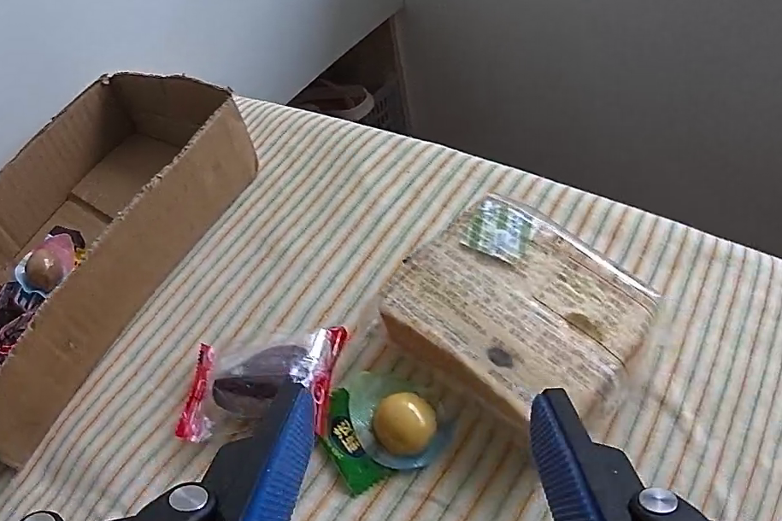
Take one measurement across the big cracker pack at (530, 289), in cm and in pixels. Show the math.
Real size: about 8.1 cm
Opposite edges: (465, 387), (568, 234)
Size in pixels = sqrt((568 - 465)^2 + (387 - 234)^2) = 184 px
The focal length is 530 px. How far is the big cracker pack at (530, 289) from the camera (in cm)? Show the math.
Depth = focal length * real size / size in pixels = 530 * 8.1 / 184 = 23.3 cm
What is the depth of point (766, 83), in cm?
52.4
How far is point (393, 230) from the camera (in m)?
0.29
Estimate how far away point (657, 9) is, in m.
0.54
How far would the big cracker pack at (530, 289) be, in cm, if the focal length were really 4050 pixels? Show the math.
Depth = focal length * real size / size in pixels = 4050 * 8.1 / 184 = 178.3 cm
